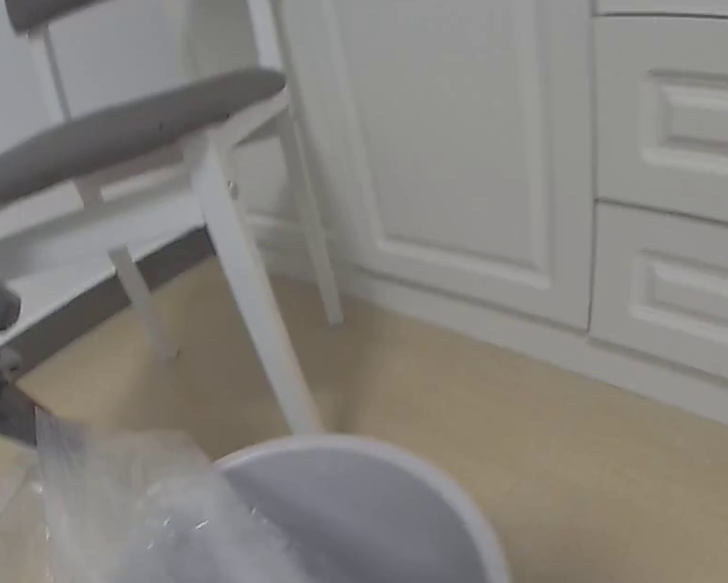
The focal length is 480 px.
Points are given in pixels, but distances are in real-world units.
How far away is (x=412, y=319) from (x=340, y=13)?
0.480 metres

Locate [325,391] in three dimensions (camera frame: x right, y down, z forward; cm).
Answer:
(-5.8, 14.7, 70.7)

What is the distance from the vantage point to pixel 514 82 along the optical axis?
0.480 meters

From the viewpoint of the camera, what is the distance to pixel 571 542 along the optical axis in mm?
415

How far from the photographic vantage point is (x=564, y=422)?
1.819ft

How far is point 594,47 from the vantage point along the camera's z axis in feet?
1.311

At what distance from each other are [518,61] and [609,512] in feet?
1.572

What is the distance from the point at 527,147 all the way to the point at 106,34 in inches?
34.92

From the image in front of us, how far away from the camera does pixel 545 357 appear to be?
648 millimetres

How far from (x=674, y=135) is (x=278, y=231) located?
2.427 feet

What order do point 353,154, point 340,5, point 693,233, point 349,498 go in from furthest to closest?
point 353,154 → point 340,5 → point 693,233 → point 349,498

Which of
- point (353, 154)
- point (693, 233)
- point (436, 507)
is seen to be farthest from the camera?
point (353, 154)

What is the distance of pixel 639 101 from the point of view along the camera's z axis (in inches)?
15.49

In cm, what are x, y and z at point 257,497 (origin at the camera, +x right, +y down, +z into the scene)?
(-7.3, 13.5, 30.2)

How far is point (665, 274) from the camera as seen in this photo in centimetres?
45.6

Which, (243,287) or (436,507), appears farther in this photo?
(243,287)

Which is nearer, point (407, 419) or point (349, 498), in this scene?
point (349, 498)

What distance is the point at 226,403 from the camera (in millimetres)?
734

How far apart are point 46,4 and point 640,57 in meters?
0.736

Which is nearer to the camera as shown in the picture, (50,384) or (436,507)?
(436,507)

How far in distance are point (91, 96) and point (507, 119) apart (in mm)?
852

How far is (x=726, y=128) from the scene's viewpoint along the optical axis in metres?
0.345

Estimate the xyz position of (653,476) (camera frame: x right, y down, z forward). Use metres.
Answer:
(0.321, 0.198, 0.452)
